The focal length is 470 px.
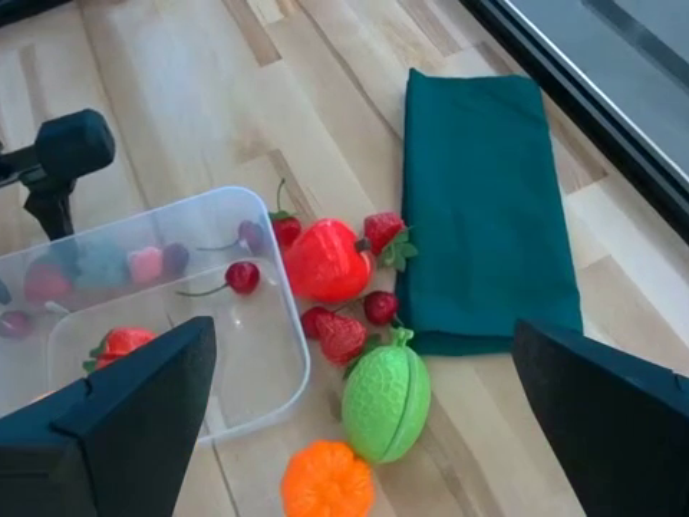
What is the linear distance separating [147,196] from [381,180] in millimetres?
194

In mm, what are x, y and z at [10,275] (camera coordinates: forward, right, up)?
(286, -210, -10)

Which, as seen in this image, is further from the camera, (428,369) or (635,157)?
(635,157)

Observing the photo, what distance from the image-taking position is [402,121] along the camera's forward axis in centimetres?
40.1

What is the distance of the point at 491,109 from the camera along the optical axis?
0.390 m

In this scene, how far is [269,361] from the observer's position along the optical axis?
320 mm

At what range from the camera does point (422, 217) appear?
1.136 ft

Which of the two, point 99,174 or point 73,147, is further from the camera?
point 99,174

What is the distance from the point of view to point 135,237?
29.5cm

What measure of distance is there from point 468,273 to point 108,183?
0.304 metres

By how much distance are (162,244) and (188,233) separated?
0.019 m

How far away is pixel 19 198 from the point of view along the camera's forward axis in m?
0.390

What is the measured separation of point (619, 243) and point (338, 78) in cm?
27.1

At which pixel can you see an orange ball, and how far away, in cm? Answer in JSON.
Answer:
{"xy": [329, 481], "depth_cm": 25.4}

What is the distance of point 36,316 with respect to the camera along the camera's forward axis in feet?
1.105

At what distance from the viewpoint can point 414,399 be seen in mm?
265

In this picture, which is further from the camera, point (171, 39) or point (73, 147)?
point (171, 39)

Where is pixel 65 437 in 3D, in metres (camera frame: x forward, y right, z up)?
(0.055, -0.034, -0.021)
